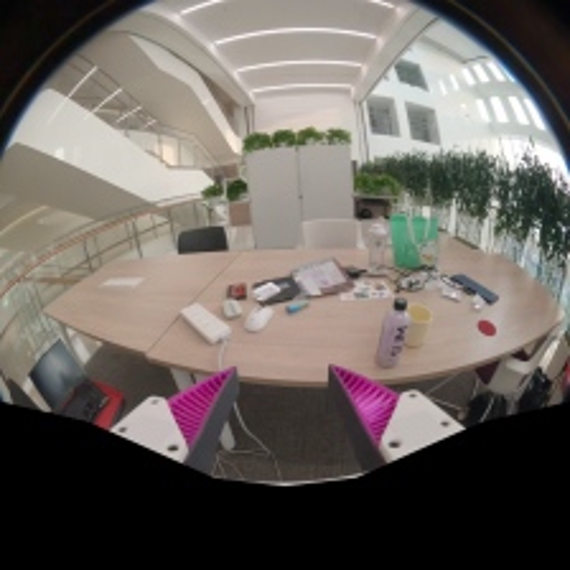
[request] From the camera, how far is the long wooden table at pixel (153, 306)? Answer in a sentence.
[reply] The estimated depth of the long wooden table at pixel (153, 306) from the camera is 84.1 centimetres.
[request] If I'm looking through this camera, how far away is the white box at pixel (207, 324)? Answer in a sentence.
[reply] The white box at pixel (207, 324) lies at roughly 65.8 centimetres from the camera.
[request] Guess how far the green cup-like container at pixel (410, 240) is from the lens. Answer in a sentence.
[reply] From the look of it, the green cup-like container at pixel (410, 240) is 94.2 centimetres from the camera.
